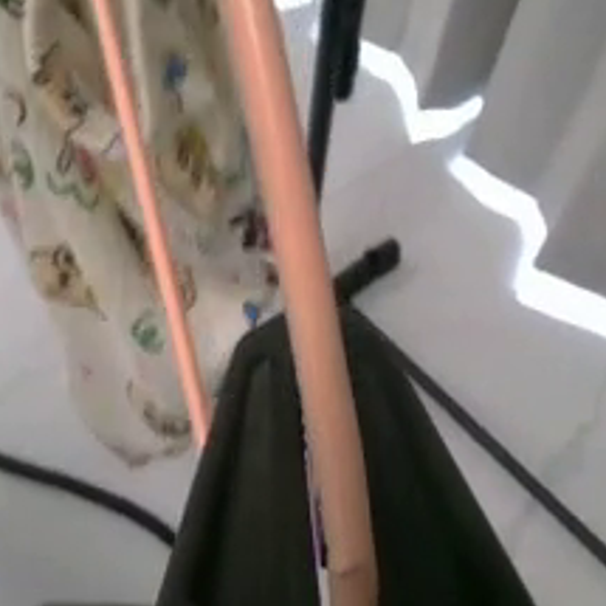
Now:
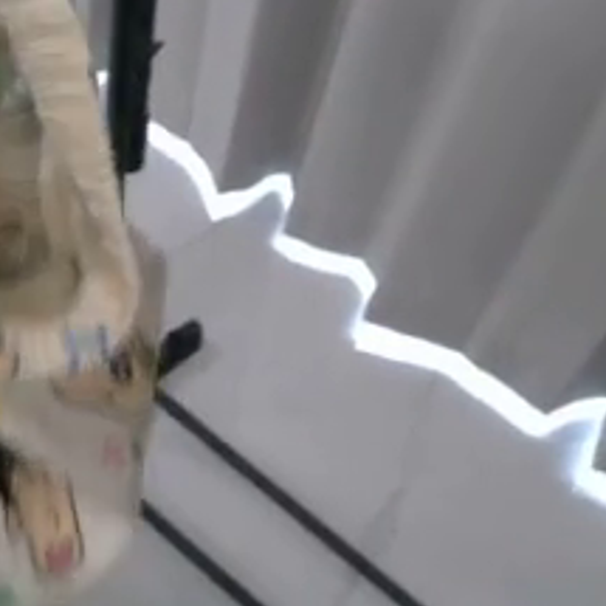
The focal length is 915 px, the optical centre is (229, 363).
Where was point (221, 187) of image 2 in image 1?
[423, 103]
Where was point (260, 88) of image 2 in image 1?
[478, 2]
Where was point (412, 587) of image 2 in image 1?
[592, 522]
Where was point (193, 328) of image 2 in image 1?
[391, 246]
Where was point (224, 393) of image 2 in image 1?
[412, 314]
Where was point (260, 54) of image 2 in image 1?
out of view
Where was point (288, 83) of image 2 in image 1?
out of view
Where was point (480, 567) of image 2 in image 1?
out of view
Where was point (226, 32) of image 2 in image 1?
out of view
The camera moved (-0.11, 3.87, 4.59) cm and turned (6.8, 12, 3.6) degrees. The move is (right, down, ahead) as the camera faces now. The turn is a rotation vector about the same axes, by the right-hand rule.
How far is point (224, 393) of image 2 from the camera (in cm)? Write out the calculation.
Same point in image 1: (412, 314)
Lens distortion: small
Corrected for the turn = (412, 314) rotated by (-6.8, -12, -3.6) degrees = (218, 418)
Shift in y = 418 - 393 = 25 px
Pixels from centre = 418 - 363 = 55 px
Depth = (focal length · move down - pixels from centre · move ahead) / shift = (915 · 3.87 - 55 · 4.59) / 25 = (3541.05 - 252.45) / 25 = 3288.6 / 25 = 131.5 cm
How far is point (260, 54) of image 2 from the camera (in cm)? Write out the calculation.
Same point in image 1: out of view, so can't triangulate
Depth ≈ 134.6 cm
